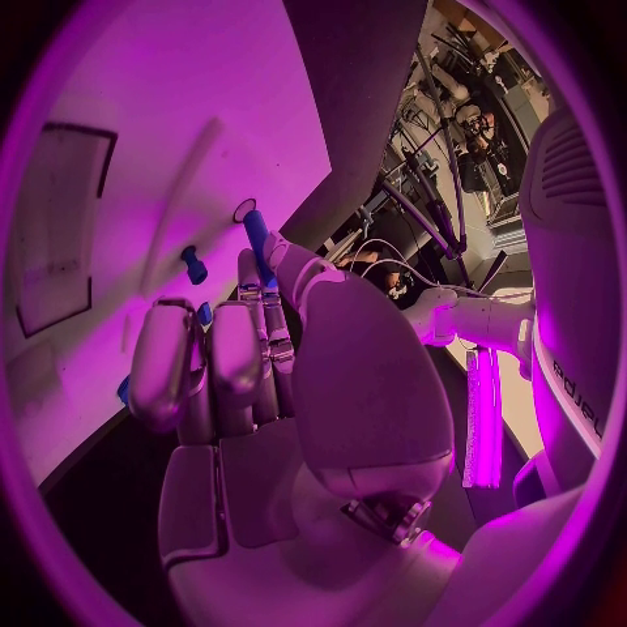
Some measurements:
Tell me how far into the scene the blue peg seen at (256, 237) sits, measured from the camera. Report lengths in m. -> ~0.127 m.
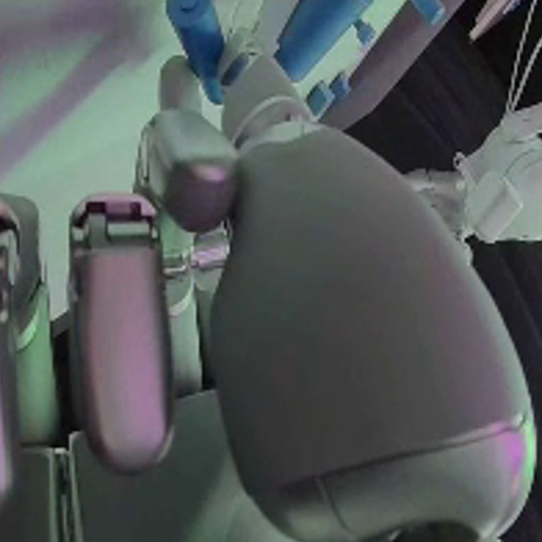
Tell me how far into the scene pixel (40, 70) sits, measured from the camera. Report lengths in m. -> ~0.104 m.
